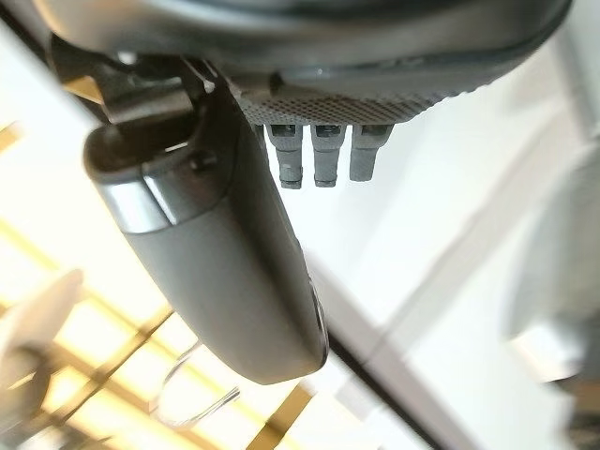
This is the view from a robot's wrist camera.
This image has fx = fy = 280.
[request] Give me the range from the camera to the spot at x=383, y=93. Report lengths in millimetres.
[reply] The depth of the spot at x=383, y=93 is 62 millimeters.
[request] What is the true 3D distance from the spot at x=510, y=80 to the spot at x=308, y=32 (millimetres)?
[reply] A straight line from the spot at x=510, y=80 to the spot at x=308, y=32 would be 743 millimeters long.
[request] Give me the direct distance from the spot at x=383, y=93 to the spot at x=256, y=346. Report lengths in millimetres.
[reply] A string stretched from the spot at x=383, y=93 to the spot at x=256, y=346 would measure 72 millimeters.
[request] Quick one: the spot at x=256, y=346 or the spot at x=129, y=130, which is farther out from the camera?
[reply] Comparing how far the spot at x=129, y=130 and the spot at x=256, y=346 are from the camera, the farther is the spot at x=256, y=346.
[request] Give me the range from the camera to the spot at x=383, y=100. Report lengths in millimetres.
[reply] In this image, the depth of the spot at x=383, y=100 is roughly 68 millimeters.
[request] How distant is the spot at x=129, y=130 from the spot at x=550, y=322 (millimetres)?
[reply] The spot at x=129, y=130 lies at a distance from the spot at x=550, y=322 of about 196 millimeters.
[request] As seen in the photo, which lies farther from the camera: the spot at x=550, y=322 or the spot at x=510, y=80?
[reply] For the spot at x=550, y=322 versus the spot at x=510, y=80, the deeper object is the spot at x=510, y=80.
[request] Is the gap between the camera and the spot at x=308, y=32 smaller than 100 millimeters?
[reply] Yes.
